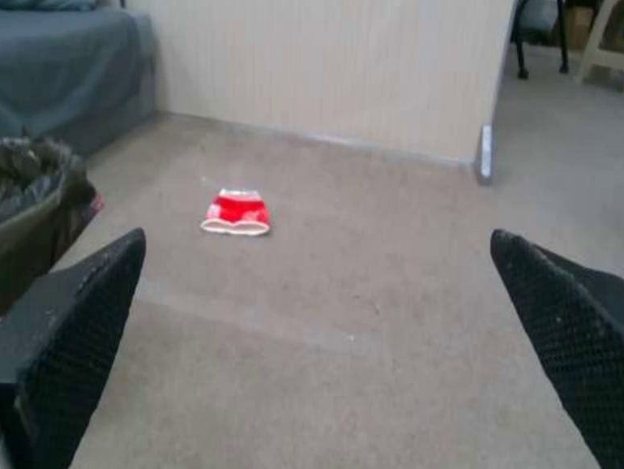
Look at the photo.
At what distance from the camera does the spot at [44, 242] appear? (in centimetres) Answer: Roughly 43.4 cm from the viewpoint.
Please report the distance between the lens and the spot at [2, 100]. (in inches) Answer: Around 34.4 in.
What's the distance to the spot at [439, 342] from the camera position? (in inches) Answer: The depth is 28.9 in.
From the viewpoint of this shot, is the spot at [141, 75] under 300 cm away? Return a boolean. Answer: True
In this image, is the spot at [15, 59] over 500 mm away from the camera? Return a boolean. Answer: True
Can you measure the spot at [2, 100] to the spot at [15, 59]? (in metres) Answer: That's roughly 0.089 m.
